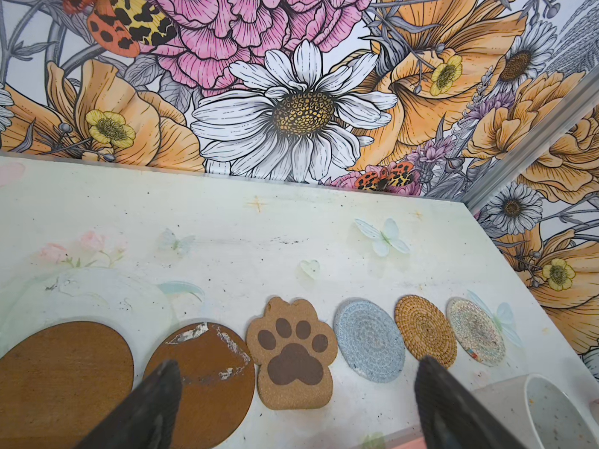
the paw broader than 20 centimetres
(yes/no)
=> no
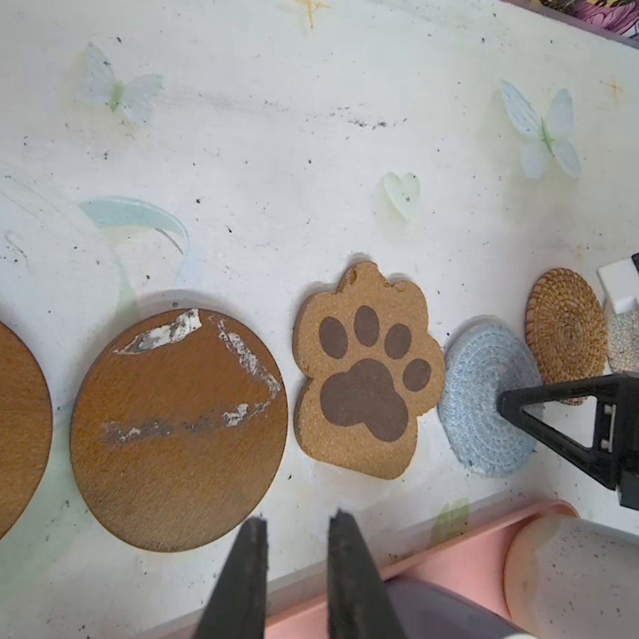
the scuffed brown disc broader than 5 centimetres
(yes/no)
=> yes
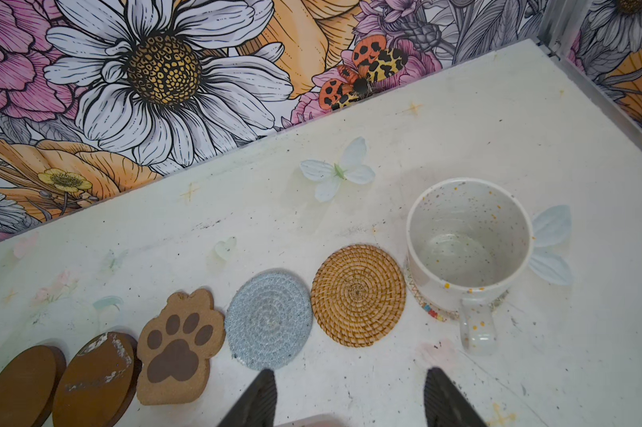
the grey-blue woven round coaster at (x=268, y=321) broader than 30 centimetres
(yes/no)
=> no
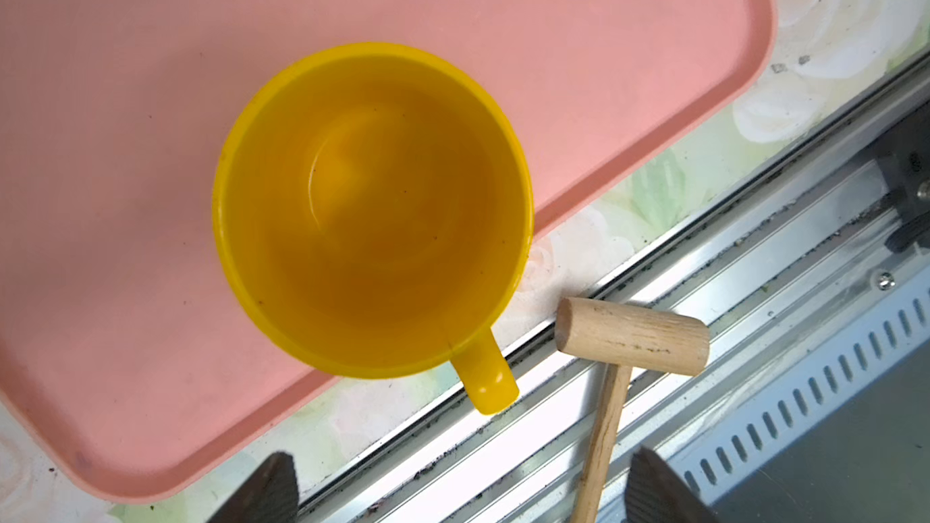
the yellow cup broader than 20 centimetres
(yes/no)
=> no
